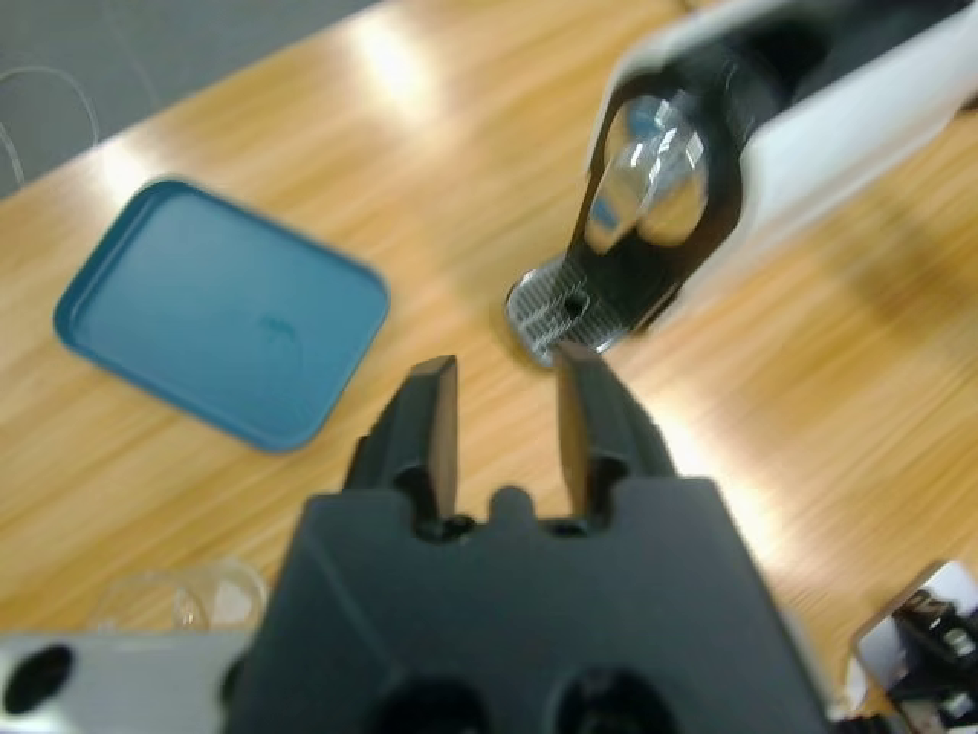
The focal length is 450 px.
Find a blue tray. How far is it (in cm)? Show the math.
Pixel: (211, 306)
Edge pixels: (96, 248), (350, 376)
Size in the image = √((350 − 96)² + (376 − 248)²) = 284 px
True size ≈ 23.7 cm
Depth = focal length × true size ÷ size in the image = 450 × 23.7 ÷ 284 = 37.6 cm
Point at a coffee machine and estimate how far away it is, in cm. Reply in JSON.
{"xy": [755, 113], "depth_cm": 18.0}
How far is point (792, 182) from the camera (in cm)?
19.3
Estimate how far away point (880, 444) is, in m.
0.359
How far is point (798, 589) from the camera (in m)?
0.338
